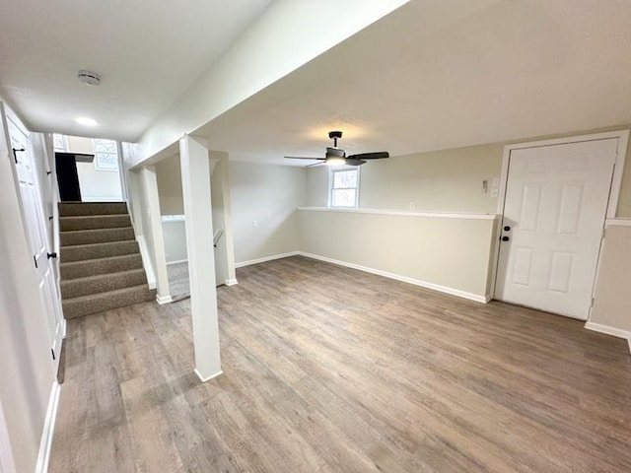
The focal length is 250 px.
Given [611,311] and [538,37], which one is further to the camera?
[611,311]

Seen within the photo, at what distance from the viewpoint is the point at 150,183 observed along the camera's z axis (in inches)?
131

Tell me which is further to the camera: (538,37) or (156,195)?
(156,195)

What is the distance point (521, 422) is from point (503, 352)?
0.90 meters

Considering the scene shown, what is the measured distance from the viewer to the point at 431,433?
1657mm

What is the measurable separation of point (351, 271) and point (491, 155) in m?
3.06

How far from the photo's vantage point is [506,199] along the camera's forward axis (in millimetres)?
3520

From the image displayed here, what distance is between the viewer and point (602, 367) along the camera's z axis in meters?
2.29

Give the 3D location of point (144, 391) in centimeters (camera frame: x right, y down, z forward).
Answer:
(-139, 126, 203)

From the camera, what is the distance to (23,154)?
2.26 meters

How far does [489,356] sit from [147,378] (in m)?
3.19

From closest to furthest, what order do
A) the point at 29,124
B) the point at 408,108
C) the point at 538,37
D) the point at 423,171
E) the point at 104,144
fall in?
1. the point at 538,37
2. the point at 408,108
3. the point at 29,124
4. the point at 423,171
5. the point at 104,144

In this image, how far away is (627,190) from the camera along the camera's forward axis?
2729 millimetres

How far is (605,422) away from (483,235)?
2292 millimetres

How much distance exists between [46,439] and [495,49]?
356 cm

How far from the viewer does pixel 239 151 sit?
426 cm

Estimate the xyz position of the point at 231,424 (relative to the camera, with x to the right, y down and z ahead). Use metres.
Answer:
(-0.58, 1.30, 1.72)

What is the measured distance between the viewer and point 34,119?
259 centimetres

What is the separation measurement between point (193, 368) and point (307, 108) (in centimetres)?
262

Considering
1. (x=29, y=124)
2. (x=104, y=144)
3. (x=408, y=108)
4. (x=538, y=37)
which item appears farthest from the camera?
(x=104, y=144)

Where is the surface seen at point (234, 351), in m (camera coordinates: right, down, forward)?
(-0.83, 1.17, 2.54)

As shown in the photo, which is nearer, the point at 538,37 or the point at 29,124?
the point at 538,37

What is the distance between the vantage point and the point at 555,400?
75.7 inches
